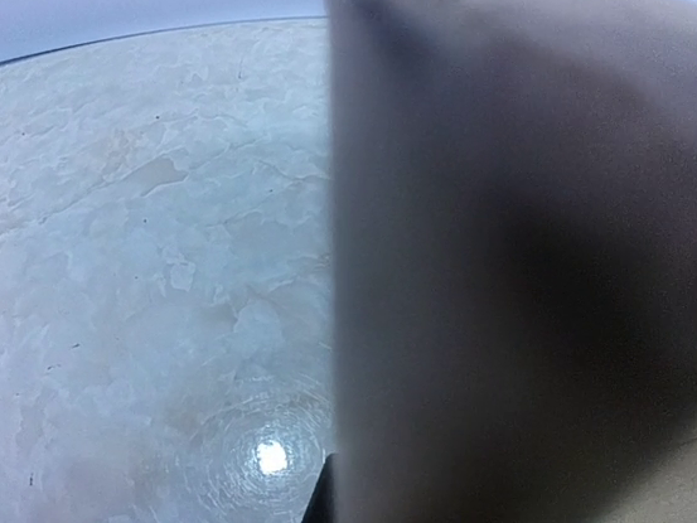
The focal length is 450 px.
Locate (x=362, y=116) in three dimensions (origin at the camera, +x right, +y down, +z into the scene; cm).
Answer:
(1.0, -10.2, 30.4)

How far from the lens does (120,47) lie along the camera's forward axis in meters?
0.34

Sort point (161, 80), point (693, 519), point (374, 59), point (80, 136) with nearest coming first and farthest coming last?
point (693, 519) → point (80, 136) → point (161, 80) → point (374, 59)

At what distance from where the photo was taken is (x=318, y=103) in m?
0.30

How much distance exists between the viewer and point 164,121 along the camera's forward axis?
285 mm

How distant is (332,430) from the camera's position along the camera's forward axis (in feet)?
0.62

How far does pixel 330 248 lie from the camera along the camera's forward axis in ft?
0.79

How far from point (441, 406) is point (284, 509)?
3.44 inches

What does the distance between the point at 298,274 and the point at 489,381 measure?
0.11m

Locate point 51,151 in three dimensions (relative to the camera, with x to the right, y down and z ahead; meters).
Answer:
(-0.214, -0.077, 0.264)

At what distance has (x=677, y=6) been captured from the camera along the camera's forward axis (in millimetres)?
406

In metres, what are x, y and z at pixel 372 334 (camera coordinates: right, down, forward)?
(0.012, 0.036, 0.219)

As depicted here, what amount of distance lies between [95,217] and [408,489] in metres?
0.23

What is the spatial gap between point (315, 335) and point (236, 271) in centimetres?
5.4

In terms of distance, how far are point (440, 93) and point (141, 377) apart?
275mm

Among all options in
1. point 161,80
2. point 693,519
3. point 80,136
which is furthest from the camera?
point 161,80

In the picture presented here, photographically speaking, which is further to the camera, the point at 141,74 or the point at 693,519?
the point at 141,74

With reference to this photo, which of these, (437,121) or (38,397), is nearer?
(38,397)

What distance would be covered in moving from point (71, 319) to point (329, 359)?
13.7 centimetres

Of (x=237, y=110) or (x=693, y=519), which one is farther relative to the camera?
(x=237, y=110)

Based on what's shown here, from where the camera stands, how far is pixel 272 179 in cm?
26.2

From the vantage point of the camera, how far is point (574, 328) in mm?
226

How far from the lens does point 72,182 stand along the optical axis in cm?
25.0
